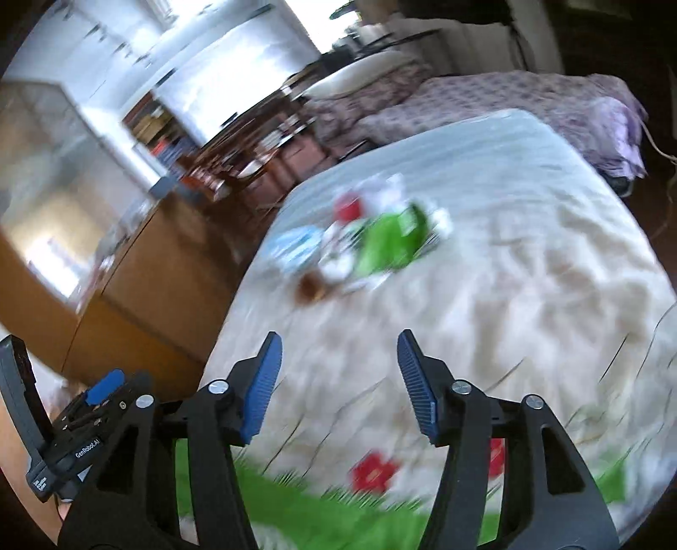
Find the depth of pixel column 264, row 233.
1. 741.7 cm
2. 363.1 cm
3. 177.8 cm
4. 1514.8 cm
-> 3
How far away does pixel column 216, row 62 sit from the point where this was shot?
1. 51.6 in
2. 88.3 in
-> 2
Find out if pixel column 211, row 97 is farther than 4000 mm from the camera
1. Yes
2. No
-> 2
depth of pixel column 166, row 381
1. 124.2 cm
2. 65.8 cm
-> 2
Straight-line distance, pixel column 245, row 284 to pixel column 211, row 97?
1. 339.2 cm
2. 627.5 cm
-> 1
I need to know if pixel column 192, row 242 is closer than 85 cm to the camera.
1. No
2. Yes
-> 1
